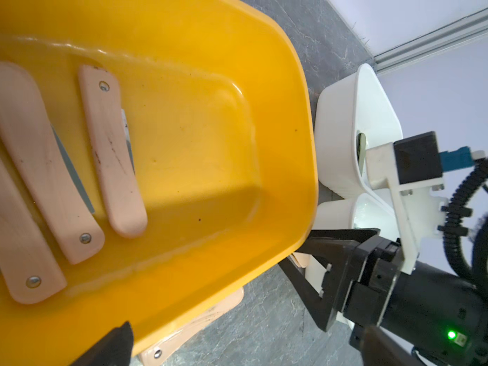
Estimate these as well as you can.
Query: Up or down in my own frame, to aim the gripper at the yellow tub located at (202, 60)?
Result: up
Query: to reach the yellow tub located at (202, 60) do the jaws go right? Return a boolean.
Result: false
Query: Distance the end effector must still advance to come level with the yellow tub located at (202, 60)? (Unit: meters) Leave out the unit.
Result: 0.164
